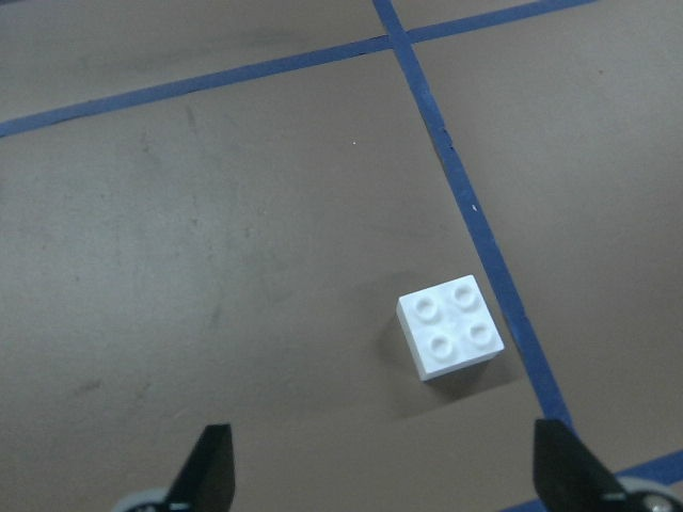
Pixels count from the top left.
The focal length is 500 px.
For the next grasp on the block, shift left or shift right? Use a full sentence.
Horizontally, the block is offset from the gripper to the right.
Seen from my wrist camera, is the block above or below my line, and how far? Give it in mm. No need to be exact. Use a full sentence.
The up/down move of the end effector in its own frame that lines it up with the block is 28 mm up.
